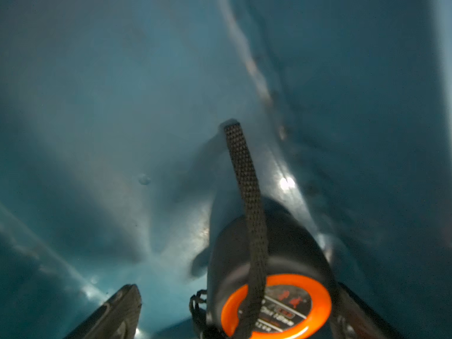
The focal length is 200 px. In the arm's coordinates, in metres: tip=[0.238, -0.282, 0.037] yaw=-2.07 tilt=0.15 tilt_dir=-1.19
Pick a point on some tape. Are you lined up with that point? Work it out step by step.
Tape: pixel (271, 261)
Spot straight below the gripper: (224, 290)
Gap right in the image ≈ 0.017 m
Gap up in the image ≈ 0.027 m
Image right, in the arm's axes = (cos(yaw), sin(yaw)) = (cos(-2.07), sin(-2.07)) = (-0.479, -0.878)
Image up, in the arm's axes = (-sin(yaw), cos(yaw)) = (0.878, -0.479)
Move = gap right × image right + gap up × image up = 0.017 × (-0.479, -0.878) + 0.027 × (0.878, -0.479) = (0.016, -0.028) m
Target = tip + move = (0.238, -0.282) + (0.016, -0.028) = (0.254, -0.310) m
Length of the move = √(0.016² + (-0.028)²) = 0.032 m
Lined up (within 0.02 m)? 0.032 ≥ 0.02, so no
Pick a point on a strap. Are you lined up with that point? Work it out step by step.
Strap: pixel (246, 190)
Spot straight below the gripper: (224, 290)
Gap right in the image ≈ 0.010 m
Gap up in the image ≈ 0.047 m
Image right, in the arm's axes = (cos(yaw), sin(yaw)) = (cos(-2.07), sin(-2.07)) = (-0.479, -0.878)
Image up, in the arm's axes = (-sin(yaw), cos(yaw)) = (0.878, -0.479)
Move = gap right × image right + gap up × image up = 0.010 × (-0.479, -0.878) + 0.047 × (0.878, -0.479) = (0.036, -0.031) m
Target = tip + move = (0.238, -0.282) + (0.036, -0.031) = (0.274, -0.313) m
Length of the move = √(0.036² + (-0.031)²) = 0.048 m
Lined up (within 0.02 m)? 0.048 ≥ 0.02, so no
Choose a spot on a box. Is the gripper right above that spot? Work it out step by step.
Box: pixel (56, 122)
Spot straight below the gripper: (224, 290)
Gap right in the image ≈ -0.066 m
Gap up in the image ≈ 0.072 m
Image right, in the arm's axes = (cos(yaw), sin(yaw)) = (cos(-2.07), sin(-2.07)) = (-0.479, -0.878)
Image up, in the arm's axes = (-sin(yaw), cos(yaw)) = (0.878, -0.479)
Move = gap right × image right + gap up × image up = -0.066 × (-0.479, -0.878) + 0.072 × (0.878, -0.479) = (0.095, 0.023) m
Target = tip + move = (0.238, -0.282) + (0.095, 0.023) = (0.333, -0.259) m
Length of the move = √(0.095² + 0.023²) = 0.098 m
Lined up (within 0.02 m)? 0.098 ≥ 0.02, so no
